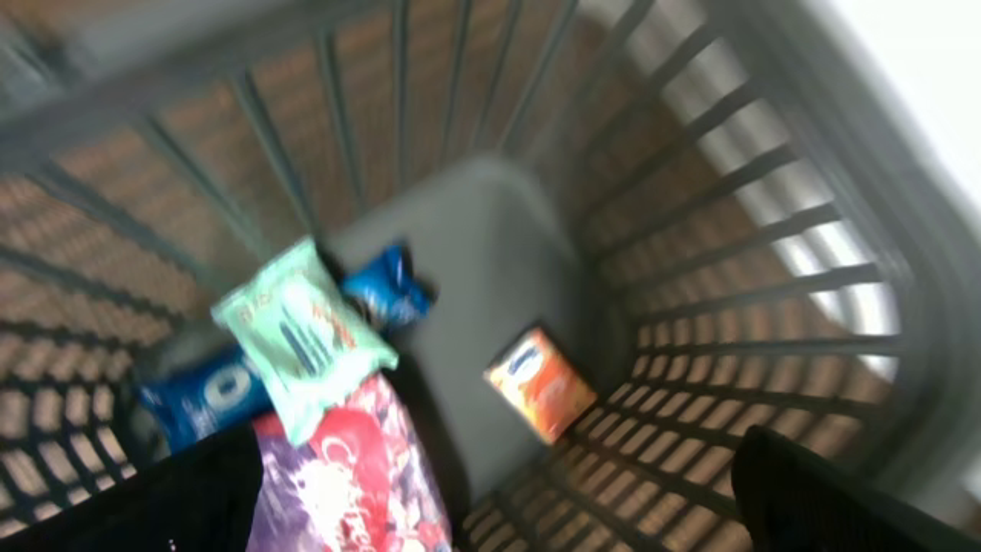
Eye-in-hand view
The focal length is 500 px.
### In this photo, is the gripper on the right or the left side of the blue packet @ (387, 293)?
Right

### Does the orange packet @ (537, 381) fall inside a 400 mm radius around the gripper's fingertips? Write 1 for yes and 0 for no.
1

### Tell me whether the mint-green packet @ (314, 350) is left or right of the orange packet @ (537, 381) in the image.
Left

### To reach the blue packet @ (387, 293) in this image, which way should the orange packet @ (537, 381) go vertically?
Up

